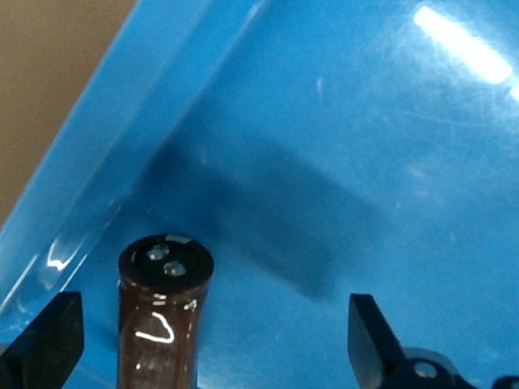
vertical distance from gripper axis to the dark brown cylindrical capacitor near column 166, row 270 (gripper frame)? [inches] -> Up: 1.1 inches.
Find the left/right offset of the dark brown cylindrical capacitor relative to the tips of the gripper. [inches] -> Left: 0.5 inches.
